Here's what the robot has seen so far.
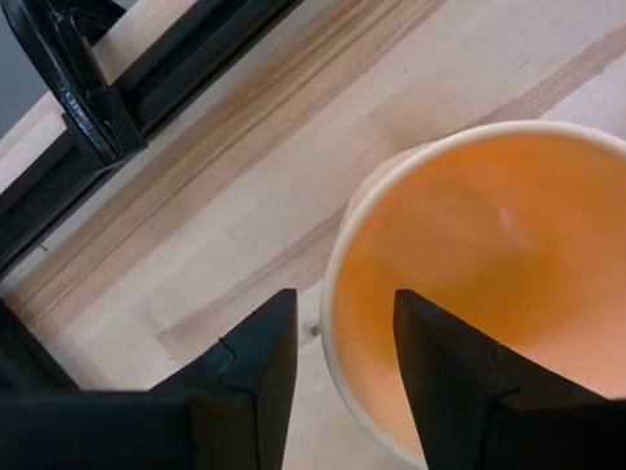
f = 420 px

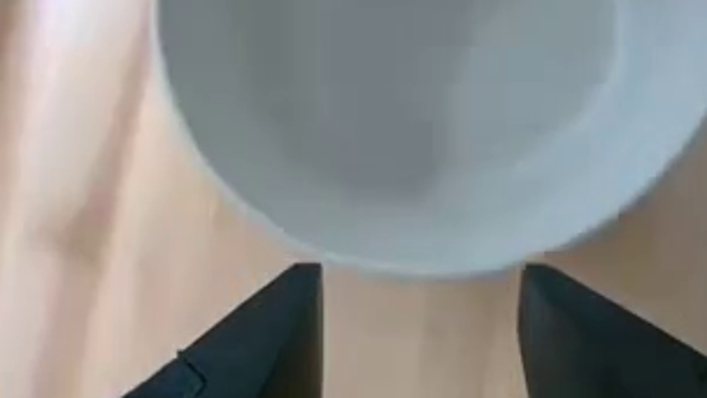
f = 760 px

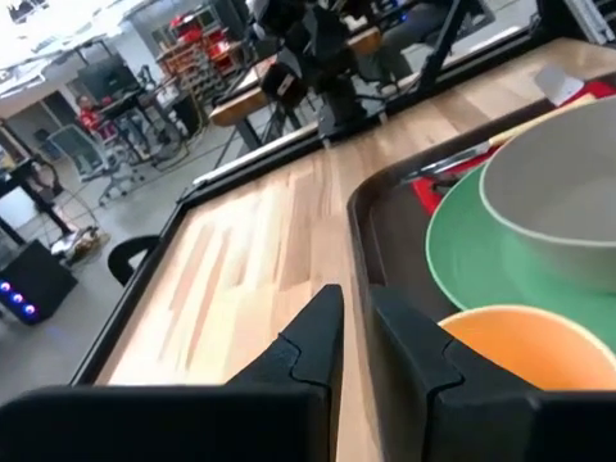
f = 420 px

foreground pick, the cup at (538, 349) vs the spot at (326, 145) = cup at (538, 349)
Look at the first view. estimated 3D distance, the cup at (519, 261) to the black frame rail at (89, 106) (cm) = 17
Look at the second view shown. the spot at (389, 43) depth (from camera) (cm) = 28
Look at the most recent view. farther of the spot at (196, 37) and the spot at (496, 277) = spot at (196, 37)
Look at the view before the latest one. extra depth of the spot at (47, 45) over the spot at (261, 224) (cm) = 11
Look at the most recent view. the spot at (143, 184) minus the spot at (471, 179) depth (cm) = 458
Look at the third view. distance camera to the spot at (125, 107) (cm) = 497
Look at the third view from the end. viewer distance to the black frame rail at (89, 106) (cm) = 16
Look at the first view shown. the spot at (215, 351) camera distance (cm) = 7
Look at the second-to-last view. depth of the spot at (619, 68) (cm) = 25
